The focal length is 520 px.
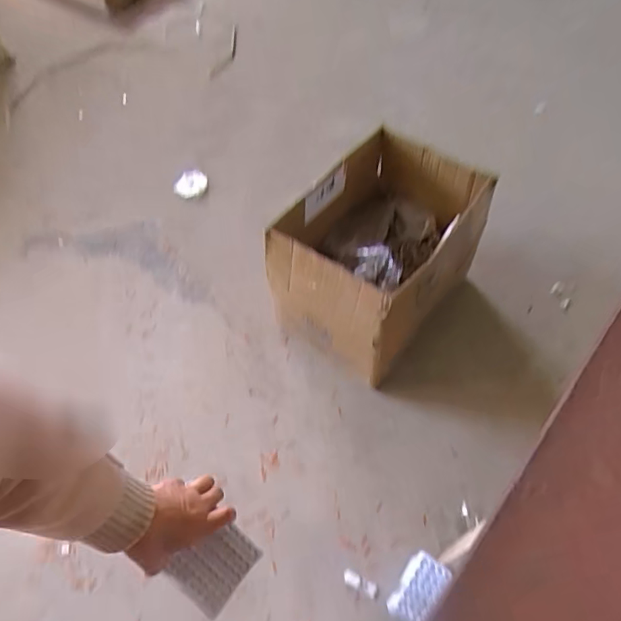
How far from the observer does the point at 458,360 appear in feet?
3.767

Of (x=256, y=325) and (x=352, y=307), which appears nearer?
(x=352, y=307)

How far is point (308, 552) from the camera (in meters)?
0.938

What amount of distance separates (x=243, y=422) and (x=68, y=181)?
927 millimetres

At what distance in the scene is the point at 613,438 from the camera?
29.0 centimetres

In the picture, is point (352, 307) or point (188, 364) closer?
point (352, 307)

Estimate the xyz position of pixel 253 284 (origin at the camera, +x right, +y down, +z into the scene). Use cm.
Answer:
(-16.1, -7.4, 145.3)

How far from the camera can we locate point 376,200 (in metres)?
1.094

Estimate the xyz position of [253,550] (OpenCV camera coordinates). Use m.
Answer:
(-0.069, 0.290, 0.622)

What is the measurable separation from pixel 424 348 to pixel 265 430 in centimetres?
39.5

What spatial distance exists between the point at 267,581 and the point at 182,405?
38.9cm

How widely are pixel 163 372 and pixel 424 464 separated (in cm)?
60.0

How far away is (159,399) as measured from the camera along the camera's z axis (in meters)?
1.128

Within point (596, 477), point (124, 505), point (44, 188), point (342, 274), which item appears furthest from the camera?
point (44, 188)

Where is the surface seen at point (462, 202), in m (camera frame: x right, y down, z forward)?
(0.316, -0.226, 1.079)

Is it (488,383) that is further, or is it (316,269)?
(488,383)

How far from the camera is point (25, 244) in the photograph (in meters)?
1.396

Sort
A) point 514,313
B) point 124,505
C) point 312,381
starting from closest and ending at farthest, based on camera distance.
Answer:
1. point 124,505
2. point 312,381
3. point 514,313

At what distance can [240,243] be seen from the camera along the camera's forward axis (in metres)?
1.432

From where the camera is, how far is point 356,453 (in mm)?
1007

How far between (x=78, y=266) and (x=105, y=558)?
0.731m

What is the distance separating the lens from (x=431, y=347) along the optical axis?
1151 mm

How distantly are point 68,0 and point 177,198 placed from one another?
127.6 centimetres
